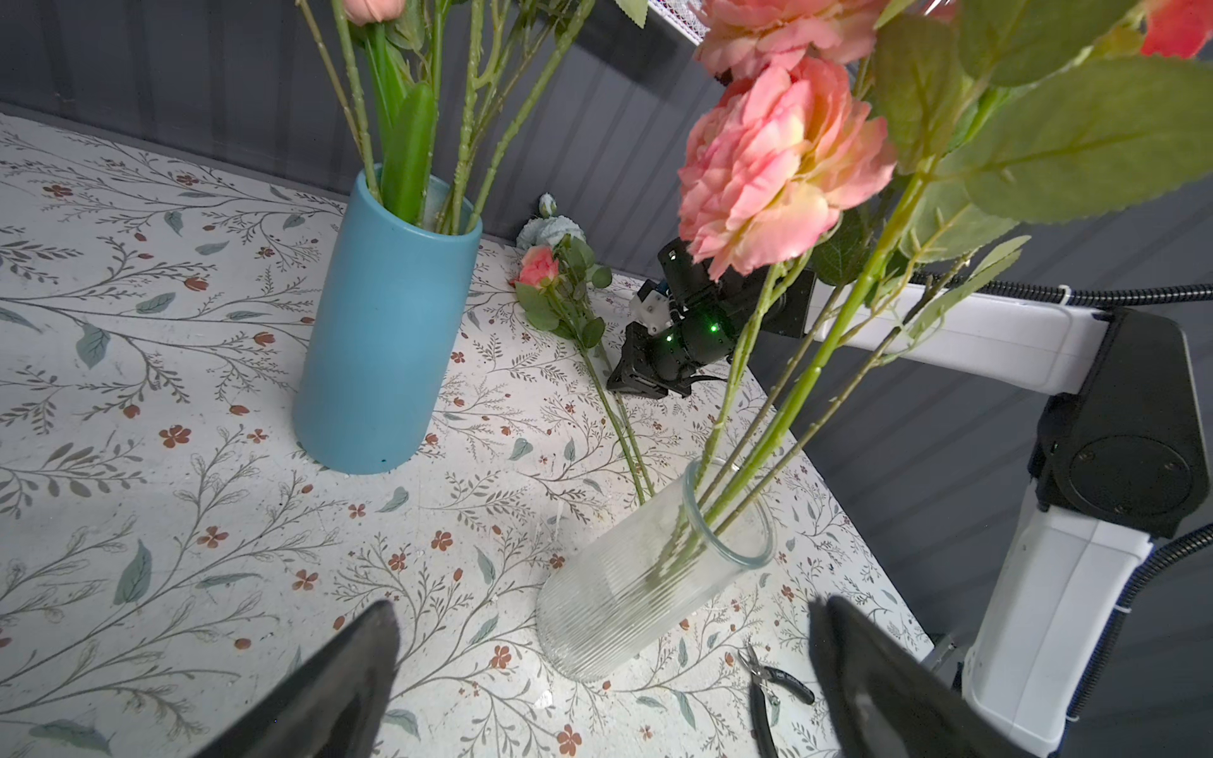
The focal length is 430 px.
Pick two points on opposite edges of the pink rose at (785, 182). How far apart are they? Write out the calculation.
Real span ≈ 6.3 cm
Opposite edges: (719, 104), (825, 230)
Span in pixels = √((825 − 719)² + (230 − 104)²) = 165 px
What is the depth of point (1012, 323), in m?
0.298
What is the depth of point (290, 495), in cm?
31.6
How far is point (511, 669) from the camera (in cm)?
32.0
